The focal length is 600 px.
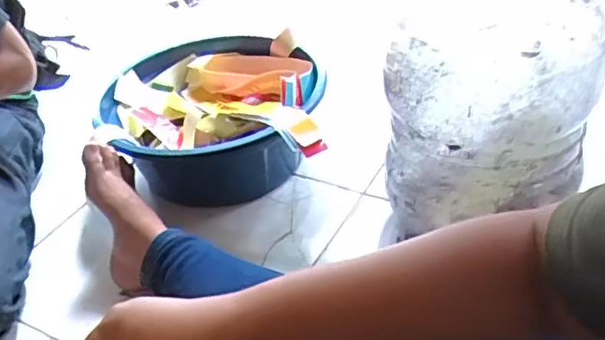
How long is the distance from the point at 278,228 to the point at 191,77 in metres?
0.356

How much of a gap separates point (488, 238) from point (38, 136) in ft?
2.768

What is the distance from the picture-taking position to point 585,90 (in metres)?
0.617

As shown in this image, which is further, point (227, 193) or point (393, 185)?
point (227, 193)

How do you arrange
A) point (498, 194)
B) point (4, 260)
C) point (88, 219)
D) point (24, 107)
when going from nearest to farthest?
point (498, 194) → point (4, 260) → point (88, 219) → point (24, 107)

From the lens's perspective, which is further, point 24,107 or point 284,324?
point 24,107

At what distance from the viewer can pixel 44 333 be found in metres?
0.774

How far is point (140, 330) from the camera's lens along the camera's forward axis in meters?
0.368

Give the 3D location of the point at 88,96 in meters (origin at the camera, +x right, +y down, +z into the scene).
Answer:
(-0.478, -0.165, 1.346)

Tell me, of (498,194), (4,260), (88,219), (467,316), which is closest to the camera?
(467,316)

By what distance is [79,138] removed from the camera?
134.2cm

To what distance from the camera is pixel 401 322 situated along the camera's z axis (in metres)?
0.373

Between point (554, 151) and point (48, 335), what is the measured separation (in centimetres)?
65.3

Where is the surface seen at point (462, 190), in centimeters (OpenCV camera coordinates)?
(18.5, 2.3, 69.5)

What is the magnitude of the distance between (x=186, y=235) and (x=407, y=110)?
31.4cm

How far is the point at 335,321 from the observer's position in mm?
374

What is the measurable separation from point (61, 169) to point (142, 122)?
19.00 inches

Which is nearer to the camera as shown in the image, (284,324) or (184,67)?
(284,324)

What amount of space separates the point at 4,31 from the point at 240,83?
0.370m

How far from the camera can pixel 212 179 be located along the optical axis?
0.901m

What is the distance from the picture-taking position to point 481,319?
0.364 meters

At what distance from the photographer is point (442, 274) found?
365mm

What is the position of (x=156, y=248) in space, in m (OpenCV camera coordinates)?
(-0.183, 0.098, 0.754)
